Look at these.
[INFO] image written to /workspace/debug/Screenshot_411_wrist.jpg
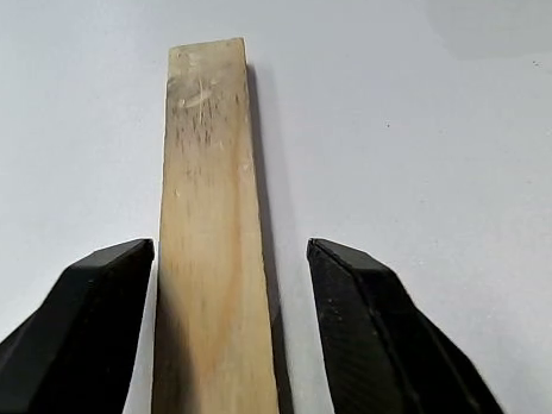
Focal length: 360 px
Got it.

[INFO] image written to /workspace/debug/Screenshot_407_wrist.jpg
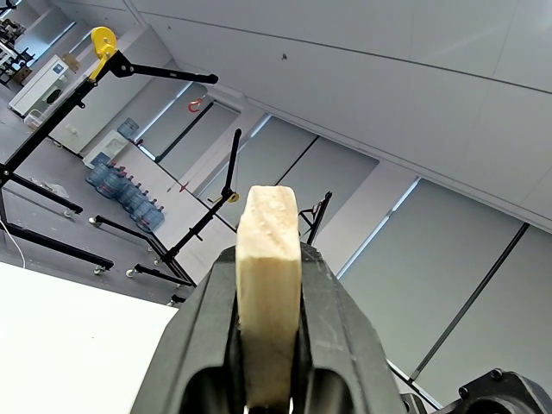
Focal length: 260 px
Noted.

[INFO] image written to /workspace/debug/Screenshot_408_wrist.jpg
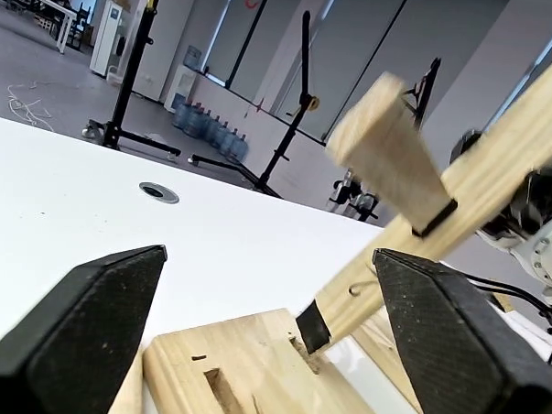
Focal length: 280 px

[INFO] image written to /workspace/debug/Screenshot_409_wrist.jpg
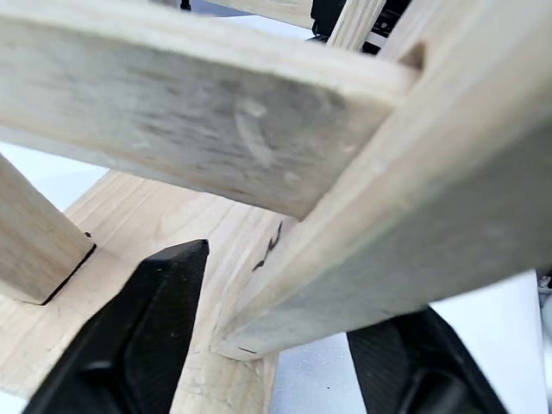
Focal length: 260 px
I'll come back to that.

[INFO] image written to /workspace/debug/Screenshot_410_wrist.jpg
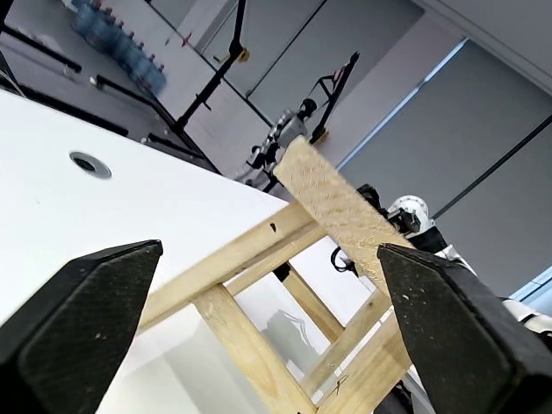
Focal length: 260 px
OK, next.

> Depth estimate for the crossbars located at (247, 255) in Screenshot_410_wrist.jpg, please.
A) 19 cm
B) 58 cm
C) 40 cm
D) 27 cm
A
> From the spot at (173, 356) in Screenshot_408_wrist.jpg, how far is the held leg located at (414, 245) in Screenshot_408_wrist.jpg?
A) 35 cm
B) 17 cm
B
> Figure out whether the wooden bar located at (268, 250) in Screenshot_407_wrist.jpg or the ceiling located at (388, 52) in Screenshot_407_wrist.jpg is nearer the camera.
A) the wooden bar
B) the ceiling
A
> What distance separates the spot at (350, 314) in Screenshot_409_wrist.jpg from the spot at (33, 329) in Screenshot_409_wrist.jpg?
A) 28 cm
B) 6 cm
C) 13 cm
C
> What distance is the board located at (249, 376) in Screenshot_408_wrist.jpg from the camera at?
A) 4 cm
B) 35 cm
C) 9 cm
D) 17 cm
D
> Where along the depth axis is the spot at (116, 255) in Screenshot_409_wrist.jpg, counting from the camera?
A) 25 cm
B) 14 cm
B
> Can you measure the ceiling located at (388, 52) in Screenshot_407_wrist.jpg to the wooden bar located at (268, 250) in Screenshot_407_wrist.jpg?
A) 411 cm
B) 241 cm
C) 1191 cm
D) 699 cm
B
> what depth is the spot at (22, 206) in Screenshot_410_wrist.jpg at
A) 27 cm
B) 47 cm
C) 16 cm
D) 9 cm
A
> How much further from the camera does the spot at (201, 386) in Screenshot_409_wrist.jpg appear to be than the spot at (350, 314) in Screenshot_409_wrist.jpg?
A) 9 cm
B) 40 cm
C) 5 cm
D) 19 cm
C
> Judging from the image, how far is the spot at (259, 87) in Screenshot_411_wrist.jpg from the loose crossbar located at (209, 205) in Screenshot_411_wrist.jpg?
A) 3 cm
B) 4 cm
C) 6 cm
C
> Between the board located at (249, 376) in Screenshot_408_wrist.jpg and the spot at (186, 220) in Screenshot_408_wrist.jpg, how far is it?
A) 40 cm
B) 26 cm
B
